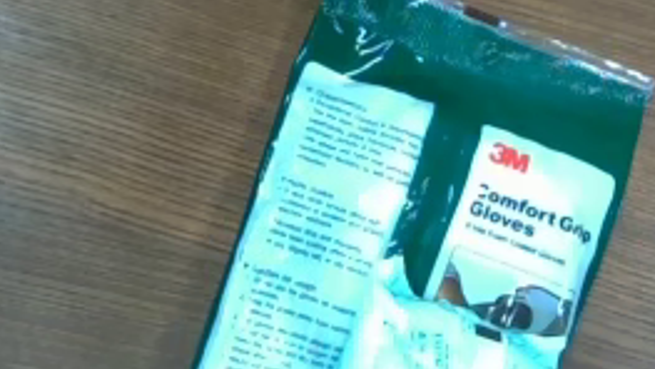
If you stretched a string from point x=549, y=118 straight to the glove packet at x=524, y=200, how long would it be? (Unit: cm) 3 centimetres
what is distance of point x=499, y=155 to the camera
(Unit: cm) 30 centimetres
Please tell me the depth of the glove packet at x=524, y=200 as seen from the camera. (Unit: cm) 31 centimetres
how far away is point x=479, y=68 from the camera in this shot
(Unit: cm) 31 centimetres
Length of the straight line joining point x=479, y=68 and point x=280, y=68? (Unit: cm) 8 centimetres
